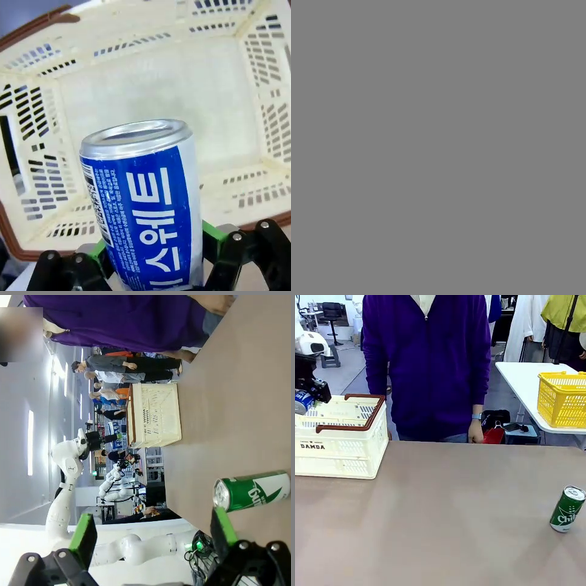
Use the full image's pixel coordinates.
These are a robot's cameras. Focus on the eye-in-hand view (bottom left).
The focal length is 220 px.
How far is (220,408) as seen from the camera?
1.985 ft

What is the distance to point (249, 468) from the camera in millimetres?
469

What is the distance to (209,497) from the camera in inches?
27.39

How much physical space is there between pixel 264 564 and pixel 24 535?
1.76m

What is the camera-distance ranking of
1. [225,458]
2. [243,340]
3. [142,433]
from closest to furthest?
[243,340], [225,458], [142,433]

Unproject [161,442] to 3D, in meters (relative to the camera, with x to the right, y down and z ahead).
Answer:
(0.068, 0.008, 0.898)

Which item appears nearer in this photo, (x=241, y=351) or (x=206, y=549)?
(x=241, y=351)

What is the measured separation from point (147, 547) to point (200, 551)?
0.23 meters

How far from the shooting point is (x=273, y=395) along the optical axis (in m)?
0.36

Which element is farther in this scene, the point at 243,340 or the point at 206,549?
the point at 206,549

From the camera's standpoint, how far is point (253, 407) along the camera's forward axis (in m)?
0.44

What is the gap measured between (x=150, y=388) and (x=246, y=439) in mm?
479

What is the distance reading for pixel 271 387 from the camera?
1.180ft

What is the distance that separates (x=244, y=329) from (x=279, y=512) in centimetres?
38.5

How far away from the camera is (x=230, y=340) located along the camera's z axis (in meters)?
0.50

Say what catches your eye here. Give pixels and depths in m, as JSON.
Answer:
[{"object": "Shopping basket", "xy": [154, 416], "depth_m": 0.841}, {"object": "green can", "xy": [252, 489], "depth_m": 0.287}]

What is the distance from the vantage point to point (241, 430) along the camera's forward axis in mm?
493

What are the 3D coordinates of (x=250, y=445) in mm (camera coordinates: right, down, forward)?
(237, 10, 460)
